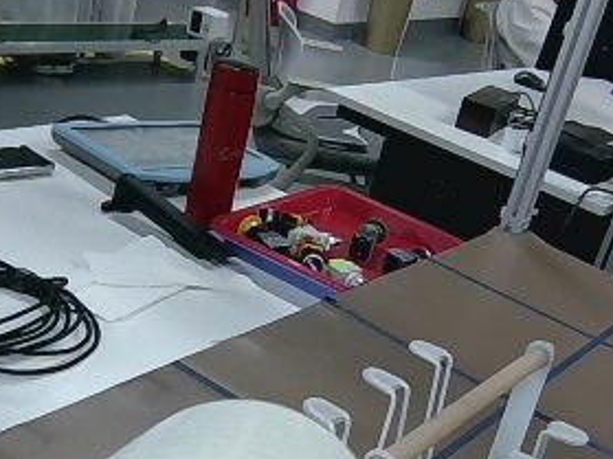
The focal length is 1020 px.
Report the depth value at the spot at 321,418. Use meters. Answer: 0.579
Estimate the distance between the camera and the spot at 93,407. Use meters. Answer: 0.817
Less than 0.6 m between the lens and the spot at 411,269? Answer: no
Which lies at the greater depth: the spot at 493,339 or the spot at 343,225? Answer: spot at 343,225
